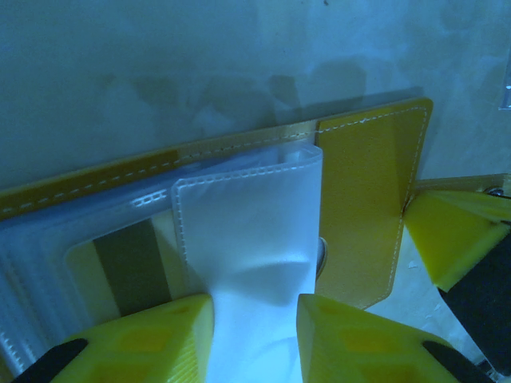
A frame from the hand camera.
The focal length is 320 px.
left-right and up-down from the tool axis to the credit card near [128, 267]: 1.2 inches to the left, 0.8 inches up
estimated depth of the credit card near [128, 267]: 3.1 inches
